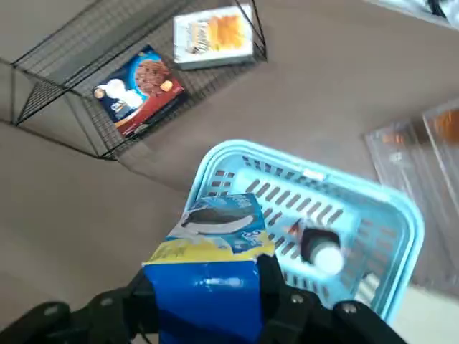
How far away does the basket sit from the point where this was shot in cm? 45.5
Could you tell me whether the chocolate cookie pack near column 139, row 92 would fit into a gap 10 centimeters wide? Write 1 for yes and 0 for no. 0
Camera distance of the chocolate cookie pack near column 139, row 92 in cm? 55.2
